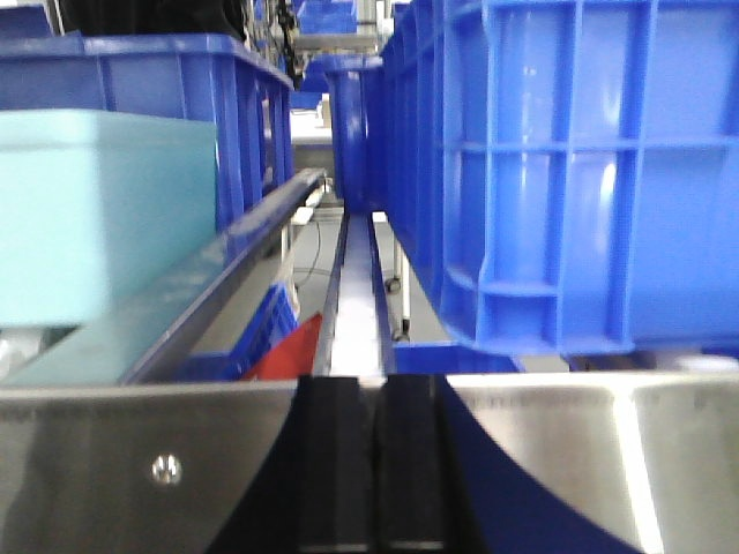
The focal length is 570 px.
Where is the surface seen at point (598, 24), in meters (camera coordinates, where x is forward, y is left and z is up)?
(0.201, -0.081, 0.081)

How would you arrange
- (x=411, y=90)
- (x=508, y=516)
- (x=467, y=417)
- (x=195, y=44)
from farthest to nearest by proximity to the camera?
1. (x=195, y=44)
2. (x=411, y=90)
3. (x=467, y=417)
4. (x=508, y=516)

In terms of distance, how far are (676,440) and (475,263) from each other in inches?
3.65

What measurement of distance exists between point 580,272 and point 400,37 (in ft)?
0.794

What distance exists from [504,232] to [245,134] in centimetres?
39.8

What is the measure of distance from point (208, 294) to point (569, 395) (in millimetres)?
197

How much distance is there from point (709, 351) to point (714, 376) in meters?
0.083

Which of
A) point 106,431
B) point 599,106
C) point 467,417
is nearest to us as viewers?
point 467,417

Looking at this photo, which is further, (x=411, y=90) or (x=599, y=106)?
(x=411, y=90)

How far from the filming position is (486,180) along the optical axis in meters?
0.216

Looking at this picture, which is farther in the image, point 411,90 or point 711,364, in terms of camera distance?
point 411,90

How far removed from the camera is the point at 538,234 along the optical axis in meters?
0.223

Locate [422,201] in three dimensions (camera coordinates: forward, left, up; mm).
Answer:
(336, -32, 33)

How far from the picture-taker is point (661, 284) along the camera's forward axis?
230 millimetres

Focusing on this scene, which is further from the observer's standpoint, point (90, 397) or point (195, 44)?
point (195, 44)

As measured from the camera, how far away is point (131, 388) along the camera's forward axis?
0.591ft

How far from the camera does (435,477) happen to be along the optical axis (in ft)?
0.278

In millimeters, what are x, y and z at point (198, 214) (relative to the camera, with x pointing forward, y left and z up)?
(442, 131, 33)

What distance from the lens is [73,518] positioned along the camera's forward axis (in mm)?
163

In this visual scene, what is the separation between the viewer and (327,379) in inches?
4.17

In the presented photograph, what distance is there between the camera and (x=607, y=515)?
0.176 metres

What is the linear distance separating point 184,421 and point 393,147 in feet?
1.153

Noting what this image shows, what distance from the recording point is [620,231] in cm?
22.0
